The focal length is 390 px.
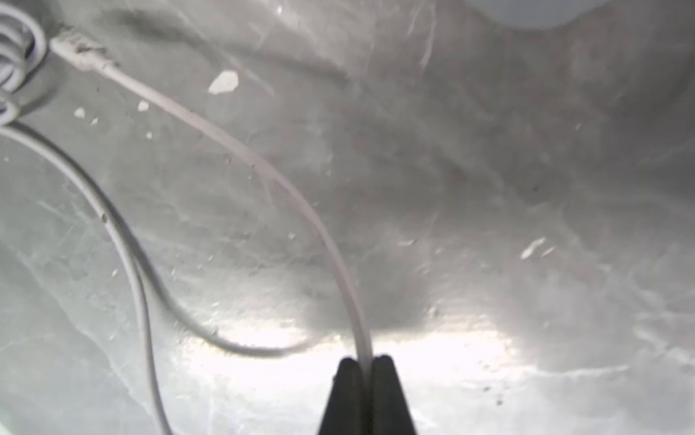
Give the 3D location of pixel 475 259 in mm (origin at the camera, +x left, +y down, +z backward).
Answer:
(-55, 15, -167)

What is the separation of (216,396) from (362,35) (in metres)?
0.156

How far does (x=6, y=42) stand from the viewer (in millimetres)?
156

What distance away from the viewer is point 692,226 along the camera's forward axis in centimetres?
16.3

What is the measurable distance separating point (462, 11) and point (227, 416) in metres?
0.189

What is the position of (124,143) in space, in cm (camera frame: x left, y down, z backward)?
(9.6, -3.0, -16.5)

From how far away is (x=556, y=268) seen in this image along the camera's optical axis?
0.546 feet

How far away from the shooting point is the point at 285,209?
0.546ft

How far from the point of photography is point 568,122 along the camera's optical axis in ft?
0.524

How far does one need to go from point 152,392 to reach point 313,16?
6.46 inches

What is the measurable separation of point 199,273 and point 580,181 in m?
0.166

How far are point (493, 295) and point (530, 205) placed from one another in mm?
39

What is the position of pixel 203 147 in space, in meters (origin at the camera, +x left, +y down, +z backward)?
(0.062, -0.029, -0.165)

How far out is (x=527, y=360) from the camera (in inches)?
6.72

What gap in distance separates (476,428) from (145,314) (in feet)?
0.482

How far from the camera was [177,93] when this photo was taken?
16.2 cm

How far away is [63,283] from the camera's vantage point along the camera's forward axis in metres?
0.172

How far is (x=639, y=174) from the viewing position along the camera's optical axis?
161 millimetres
